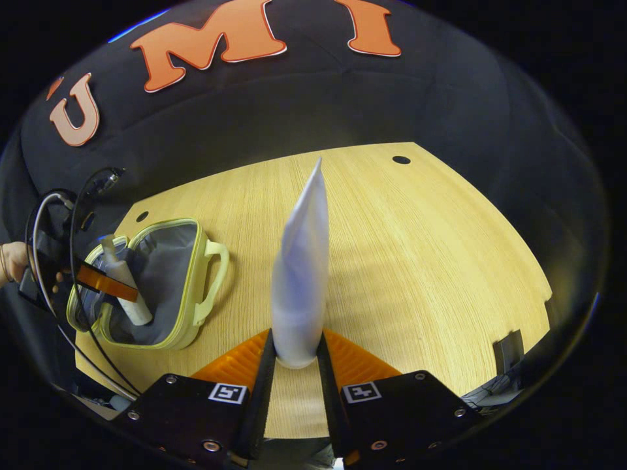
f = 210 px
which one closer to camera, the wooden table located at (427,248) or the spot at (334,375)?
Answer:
spot at (334,375)
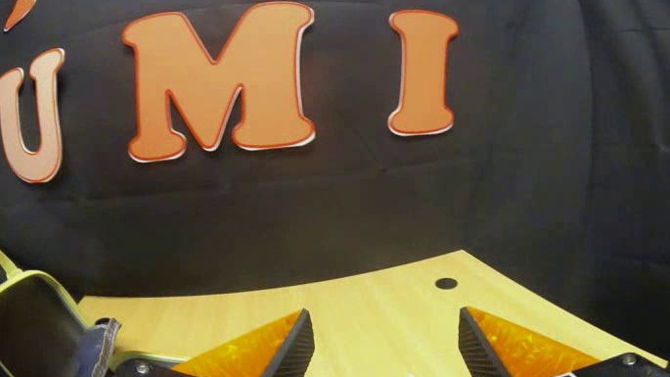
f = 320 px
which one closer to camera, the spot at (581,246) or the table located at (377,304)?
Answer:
table located at (377,304)
